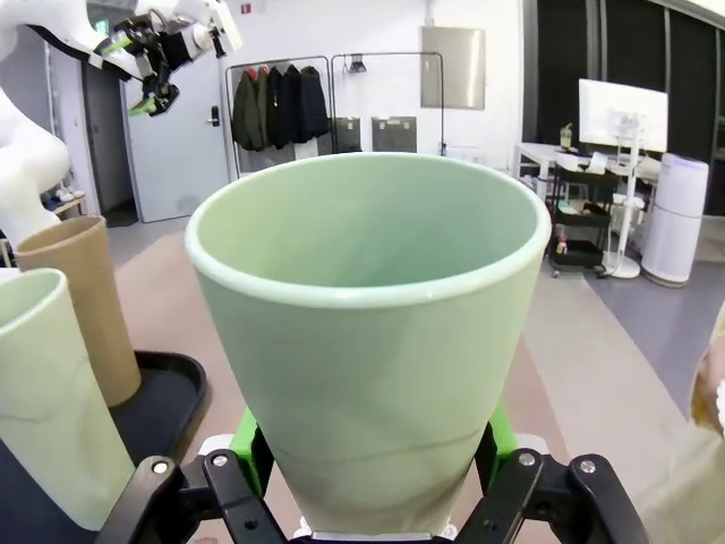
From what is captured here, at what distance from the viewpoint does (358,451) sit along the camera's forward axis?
84 mm

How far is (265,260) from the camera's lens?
113mm

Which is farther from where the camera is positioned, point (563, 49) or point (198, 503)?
point (563, 49)

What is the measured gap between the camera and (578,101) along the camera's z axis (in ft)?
11.011

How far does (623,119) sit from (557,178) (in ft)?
2.061

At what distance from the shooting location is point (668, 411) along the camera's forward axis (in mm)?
1293

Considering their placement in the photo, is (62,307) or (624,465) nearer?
(62,307)

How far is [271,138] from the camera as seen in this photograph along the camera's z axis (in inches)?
140.18

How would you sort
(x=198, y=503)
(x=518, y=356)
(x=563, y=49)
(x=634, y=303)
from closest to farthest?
1. (x=198, y=503)
2. (x=518, y=356)
3. (x=634, y=303)
4. (x=563, y=49)

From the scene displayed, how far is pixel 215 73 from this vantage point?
3.436m

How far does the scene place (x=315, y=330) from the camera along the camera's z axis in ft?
0.214

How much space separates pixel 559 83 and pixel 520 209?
13.690 ft

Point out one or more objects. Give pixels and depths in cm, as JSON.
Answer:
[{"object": "cup", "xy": [363, 329], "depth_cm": 6.5}]

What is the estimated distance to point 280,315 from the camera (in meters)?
0.065

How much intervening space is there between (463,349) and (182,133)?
4358 millimetres

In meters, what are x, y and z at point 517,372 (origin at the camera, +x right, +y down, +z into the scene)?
(0.137, 0.078, 0.348)

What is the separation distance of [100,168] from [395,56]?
3.831 meters

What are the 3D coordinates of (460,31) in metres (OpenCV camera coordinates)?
(0.865, -2.325, 3.169)
